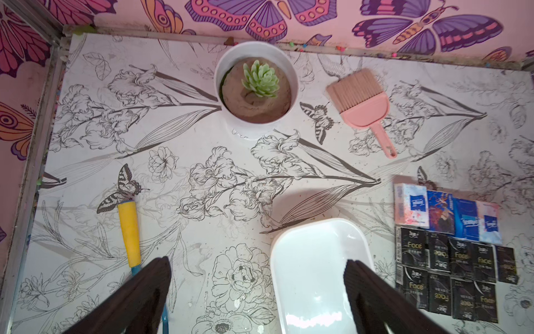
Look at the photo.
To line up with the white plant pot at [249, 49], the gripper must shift left.
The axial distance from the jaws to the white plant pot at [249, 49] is 28 cm.
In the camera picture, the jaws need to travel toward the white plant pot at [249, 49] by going up.
